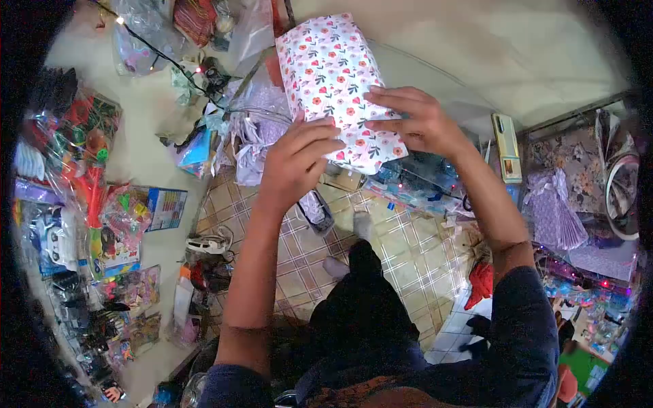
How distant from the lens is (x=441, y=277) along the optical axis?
1253 mm

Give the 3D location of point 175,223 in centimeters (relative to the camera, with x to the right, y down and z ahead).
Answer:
(-97.0, 13.9, 100.2)

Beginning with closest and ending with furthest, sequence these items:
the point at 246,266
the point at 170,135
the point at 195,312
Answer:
1. the point at 246,266
2. the point at 170,135
3. the point at 195,312

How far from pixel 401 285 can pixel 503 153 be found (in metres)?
1.13

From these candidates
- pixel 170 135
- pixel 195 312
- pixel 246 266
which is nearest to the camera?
pixel 246 266

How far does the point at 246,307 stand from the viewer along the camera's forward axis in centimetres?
30.0

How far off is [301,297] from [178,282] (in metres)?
0.92

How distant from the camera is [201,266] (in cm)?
113.4

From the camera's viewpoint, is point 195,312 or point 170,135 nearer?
point 170,135

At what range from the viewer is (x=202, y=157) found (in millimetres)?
747

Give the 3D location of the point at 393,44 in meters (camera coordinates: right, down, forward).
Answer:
(0.144, -0.378, 0.385)

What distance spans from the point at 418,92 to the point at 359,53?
0.13 m

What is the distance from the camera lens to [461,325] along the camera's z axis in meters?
1.25

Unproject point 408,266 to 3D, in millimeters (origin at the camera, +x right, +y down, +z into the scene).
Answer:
(479, 428, 1249)

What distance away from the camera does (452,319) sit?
125.4 centimetres

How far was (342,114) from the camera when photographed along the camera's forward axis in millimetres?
297

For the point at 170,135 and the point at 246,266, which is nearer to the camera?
the point at 246,266

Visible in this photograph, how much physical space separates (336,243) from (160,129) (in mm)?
1155

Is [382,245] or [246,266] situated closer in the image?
[246,266]

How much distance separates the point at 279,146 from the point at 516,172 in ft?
1.57

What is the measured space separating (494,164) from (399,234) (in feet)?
3.13

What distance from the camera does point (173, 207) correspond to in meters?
0.94

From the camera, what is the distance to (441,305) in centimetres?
125.7
